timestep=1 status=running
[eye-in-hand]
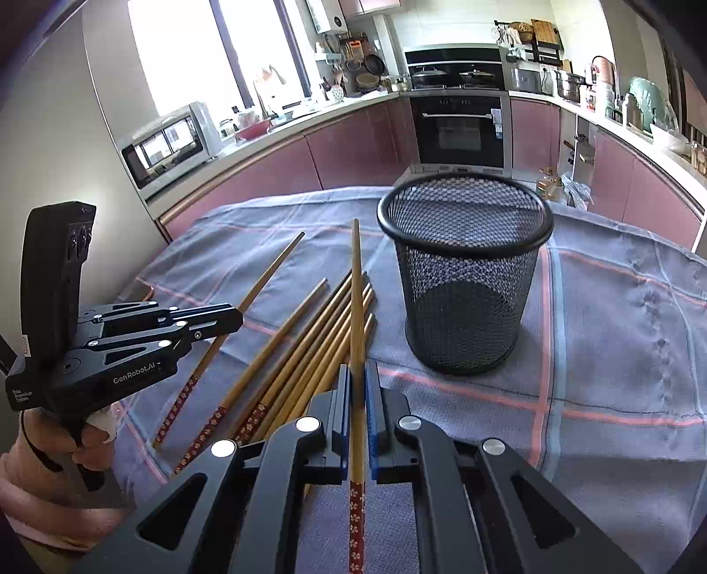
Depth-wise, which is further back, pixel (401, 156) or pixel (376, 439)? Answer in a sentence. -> Of pixel (401, 156) and pixel (376, 439), the one sitting further away is pixel (401, 156).
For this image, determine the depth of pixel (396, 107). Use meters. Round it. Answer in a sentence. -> The range from the camera to pixel (396, 107) is 1.76 m.
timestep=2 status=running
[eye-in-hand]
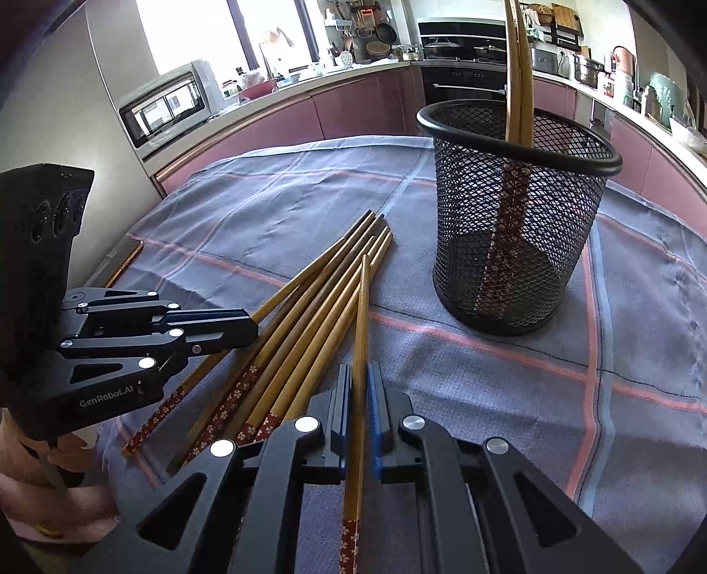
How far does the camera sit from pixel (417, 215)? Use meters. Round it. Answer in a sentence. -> The distance from the camera to pixel (417, 215) is 0.20 m.
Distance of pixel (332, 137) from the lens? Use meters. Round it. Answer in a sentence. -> From the lens, pixel (332, 137) is about 1.05 m away.
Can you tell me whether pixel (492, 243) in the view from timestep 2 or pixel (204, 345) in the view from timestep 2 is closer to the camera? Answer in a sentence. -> Of the two, pixel (492, 243) in the view from timestep 2 and pixel (204, 345) in the view from timestep 2, the one nearest the camera is pixel (492, 243) in the view from timestep 2.
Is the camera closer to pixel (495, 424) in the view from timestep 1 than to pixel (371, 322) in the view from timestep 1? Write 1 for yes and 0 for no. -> 1
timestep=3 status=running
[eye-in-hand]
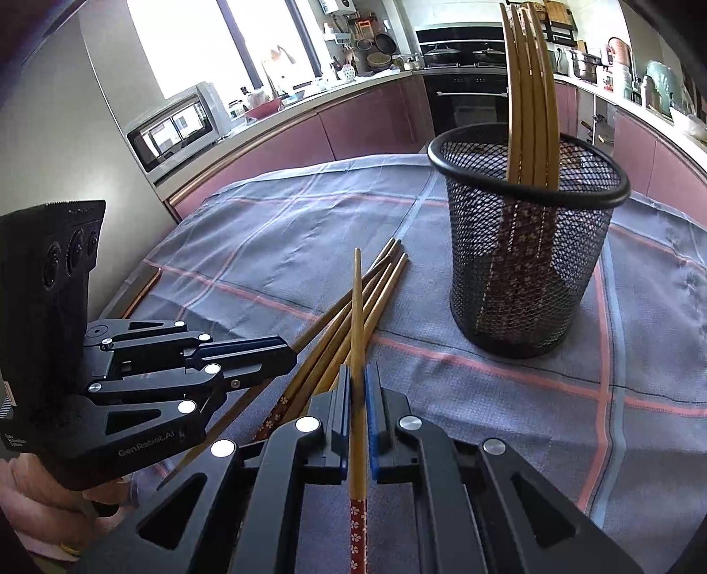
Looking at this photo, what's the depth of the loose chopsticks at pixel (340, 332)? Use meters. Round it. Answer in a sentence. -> The depth of the loose chopsticks at pixel (340, 332) is 0.16 m.
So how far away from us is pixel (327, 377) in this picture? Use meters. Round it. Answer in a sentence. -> Pixel (327, 377) has a depth from the camera of 0.15 m.
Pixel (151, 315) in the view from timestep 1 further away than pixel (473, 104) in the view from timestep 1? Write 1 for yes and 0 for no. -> 0
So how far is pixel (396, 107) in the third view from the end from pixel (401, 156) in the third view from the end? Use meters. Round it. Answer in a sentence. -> A string stretched from pixel (396, 107) in the third view from the end to pixel (401, 156) in the third view from the end would measure 0.44 m.
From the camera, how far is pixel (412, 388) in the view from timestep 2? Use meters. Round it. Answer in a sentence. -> From the lens, pixel (412, 388) in the view from timestep 2 is about 0.12 m away.
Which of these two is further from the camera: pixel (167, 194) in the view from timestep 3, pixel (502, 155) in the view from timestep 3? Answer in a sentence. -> Of pixel (167, 194) in the view from timestep 3 and pixel (502, 155) in the view from timestep 3, the more distant from the viewpoint is pixel (167, 194) in the view from timestep 3.
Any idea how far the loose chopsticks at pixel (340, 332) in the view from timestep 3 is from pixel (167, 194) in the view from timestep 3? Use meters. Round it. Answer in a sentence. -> In the real scene, the loose chopsticks at pixel (340, 332) in the view from timestep 3 and pixel (167, 194) in the view from timestep 3 are separated by 0.66 m, point to point.
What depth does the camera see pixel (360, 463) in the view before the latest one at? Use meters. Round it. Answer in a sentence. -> Pixel (360, 463) in the view before the latest one has a depth from the camera of 0.10 m.
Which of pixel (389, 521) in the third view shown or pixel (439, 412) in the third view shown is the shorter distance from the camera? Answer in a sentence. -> Pixel (389, 521) in the third view shown and pixel (439, 412) in the third view shown differ in depth, and the closer of them is pixel (389, 521) in the third view shown.
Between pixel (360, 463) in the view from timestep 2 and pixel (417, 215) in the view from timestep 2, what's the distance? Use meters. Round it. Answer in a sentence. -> The straight-line distance between pixel (360, 463) in the view from timestep 2 and pixel (417, 215) in the view from timestep 2 is 0.17 m.
